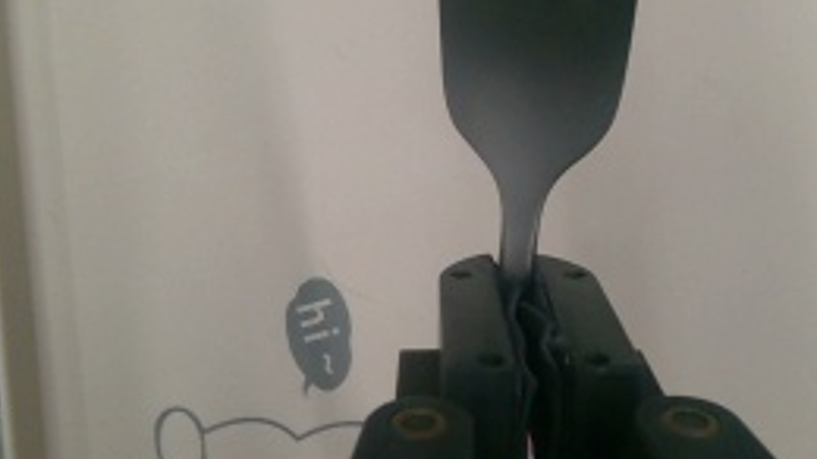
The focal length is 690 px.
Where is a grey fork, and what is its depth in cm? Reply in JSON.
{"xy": [538, 36], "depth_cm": 10.0}
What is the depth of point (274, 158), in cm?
20.0
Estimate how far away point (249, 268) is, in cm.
19.9
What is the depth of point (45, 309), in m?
0.19
